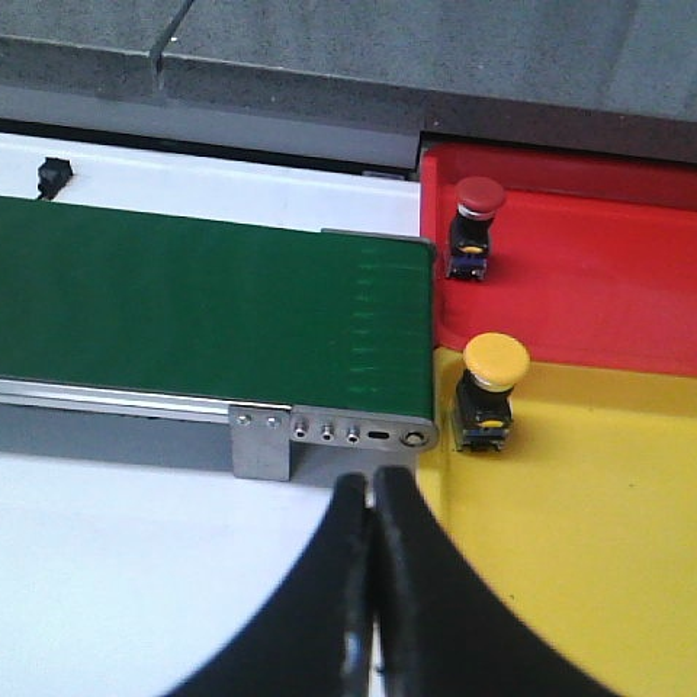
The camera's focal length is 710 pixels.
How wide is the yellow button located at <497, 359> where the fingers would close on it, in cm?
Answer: 3.6 cm
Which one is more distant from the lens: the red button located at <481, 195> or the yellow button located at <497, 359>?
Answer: the red button
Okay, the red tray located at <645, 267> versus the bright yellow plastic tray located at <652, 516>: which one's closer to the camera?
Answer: the bright yellow plastic tray
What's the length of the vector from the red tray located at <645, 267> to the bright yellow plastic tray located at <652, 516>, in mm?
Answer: 237 mm
